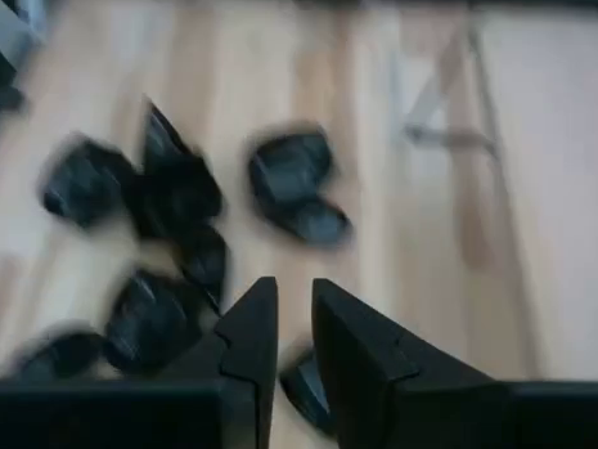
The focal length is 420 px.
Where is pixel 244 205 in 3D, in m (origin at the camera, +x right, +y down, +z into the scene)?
(-0.056, -0.020, 0.418)

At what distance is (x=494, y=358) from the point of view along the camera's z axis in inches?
14.82

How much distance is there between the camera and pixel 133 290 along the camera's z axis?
348 millimetres

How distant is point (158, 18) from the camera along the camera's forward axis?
20.77 inches

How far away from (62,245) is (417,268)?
0.343 metres

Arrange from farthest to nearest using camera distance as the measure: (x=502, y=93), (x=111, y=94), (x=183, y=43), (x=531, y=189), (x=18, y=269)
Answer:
1. (x=183, y=43)
2. (x=111, y=94)
3. (x=18, y=269)
4. (x=502, y=93)
5. (x=531, y=189)

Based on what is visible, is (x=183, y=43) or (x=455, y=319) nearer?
(x=455, y=319)

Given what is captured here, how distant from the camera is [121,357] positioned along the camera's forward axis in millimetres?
323

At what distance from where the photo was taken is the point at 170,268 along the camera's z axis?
1.249ft

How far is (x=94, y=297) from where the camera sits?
1.190ft

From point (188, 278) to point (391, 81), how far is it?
0.336 m

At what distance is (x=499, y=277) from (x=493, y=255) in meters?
0.022

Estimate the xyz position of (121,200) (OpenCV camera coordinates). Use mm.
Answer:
(-176, -24, 394)

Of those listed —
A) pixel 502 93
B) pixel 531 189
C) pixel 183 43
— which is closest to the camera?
pixel 531 189

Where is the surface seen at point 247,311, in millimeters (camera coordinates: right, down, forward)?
(-10, 17, 82)

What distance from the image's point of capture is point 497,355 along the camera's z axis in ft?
1.238

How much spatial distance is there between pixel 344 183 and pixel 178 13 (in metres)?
0.328

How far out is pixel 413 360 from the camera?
6.5 cm

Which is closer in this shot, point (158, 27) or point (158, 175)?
point (158, 175)

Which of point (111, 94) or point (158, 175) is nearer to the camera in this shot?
point (158, 175)

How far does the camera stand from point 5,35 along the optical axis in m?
0.478

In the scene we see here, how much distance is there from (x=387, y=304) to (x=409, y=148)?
179mm

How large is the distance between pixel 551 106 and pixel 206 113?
0.325m
